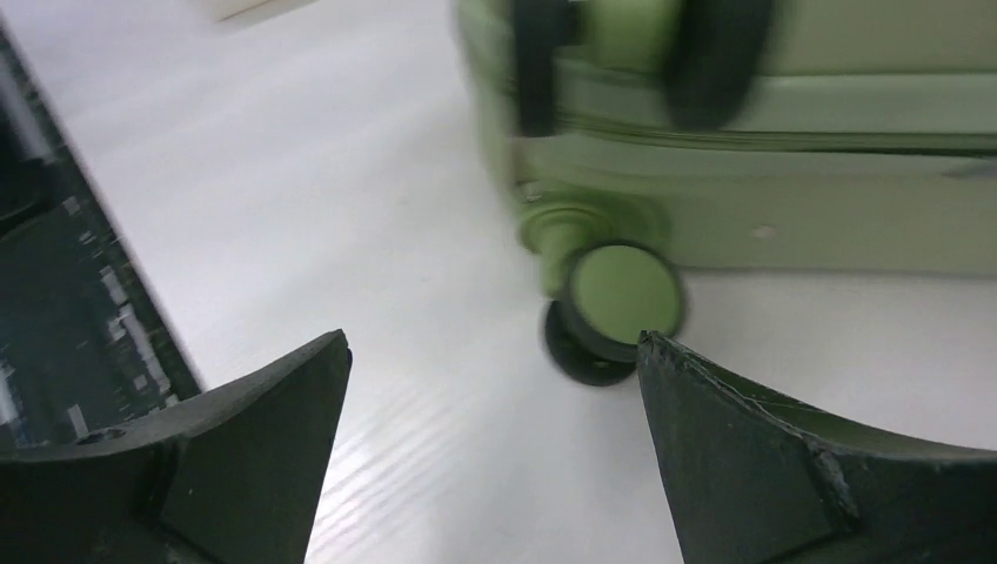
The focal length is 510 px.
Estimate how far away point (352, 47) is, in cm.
39.0
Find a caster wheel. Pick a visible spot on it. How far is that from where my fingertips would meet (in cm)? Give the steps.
Where the fingertips would meet: pixel (490, 341), depth ≈ 15.0 cm
Caster wheel: pixel (621, 299), depth ≈ 21.0 cm
Ahead = object depth − fingertip depth = 21.0 − 15.0 = 6.0 cm
Right of the fingertips ≈ 5.3 cm
Down from the fingertips ≈ -1.0 cm
Total distance = √(ahead² + right² + down²) = √(6.0² + 5.3² + (-1.0)²) = 8.1 cm
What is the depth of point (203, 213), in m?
0.304
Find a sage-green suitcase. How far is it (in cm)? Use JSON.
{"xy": [662, 87], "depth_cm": 10.7}
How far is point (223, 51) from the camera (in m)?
0.389
